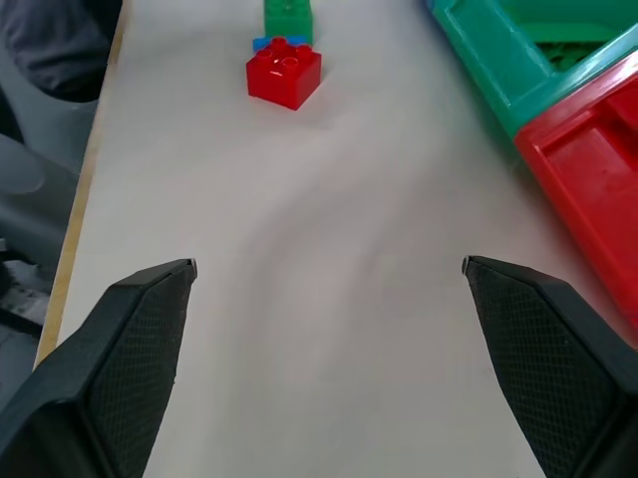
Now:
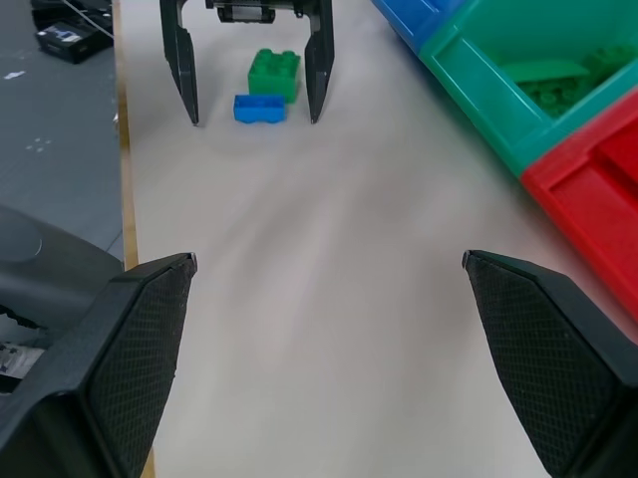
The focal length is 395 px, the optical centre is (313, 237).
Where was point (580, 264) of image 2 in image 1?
[572, 242]
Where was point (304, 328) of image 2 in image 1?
[243, 267]
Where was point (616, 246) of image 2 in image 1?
[609, 217]
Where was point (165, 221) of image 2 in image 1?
[130, 149]
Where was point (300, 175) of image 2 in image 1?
[280, 121]
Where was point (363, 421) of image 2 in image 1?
[280, 370]
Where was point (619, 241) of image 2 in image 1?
[613, 211]
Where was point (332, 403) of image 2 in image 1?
[251, 347]
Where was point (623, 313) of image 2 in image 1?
[610, 299]
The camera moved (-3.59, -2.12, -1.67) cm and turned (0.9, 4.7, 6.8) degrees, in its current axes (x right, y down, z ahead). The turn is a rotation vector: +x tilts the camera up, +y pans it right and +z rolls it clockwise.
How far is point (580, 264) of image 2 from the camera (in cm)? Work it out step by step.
Same point in image 1: (572, 242)
Lens distortion: small
With the camera's turn undone = (572, 242) rotated by (-0.9, -4.7, -6.8) degrees = (527, 220)
Parallax in x = 527 - 580 = -53 px
Pixels from centre = 527 - 313 = 214 px
Depth = (focal length × move right - pixels from centre × move ahead) / parallax = (395 × (-3.59) - 214 × (-1.67)) / (-53) = (-1418.05 - (-357.38)) / (-53) = -1060.67 / (-53) = 20.0 cm
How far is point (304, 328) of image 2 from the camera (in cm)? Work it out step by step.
Same point in image 1: (243, 267)
Lens distortion: small
With the camera's turn undone = (243, 267) rotated by (-0.9, -4.7, -6.8) degrees = (213, 284)
Parallax in x = 213 - 304 = -91 px
Pixels from centre = 213 - 313 = -100 px
Depth = (focal length × move right - pixels from centre × move ahead) / parallax = (395 × (-3.59) - (-100) × (-1.67)) / (-91) = (-1418.05 - 167) / (-91) = -1585.05 / (-91) = 17.4 cm
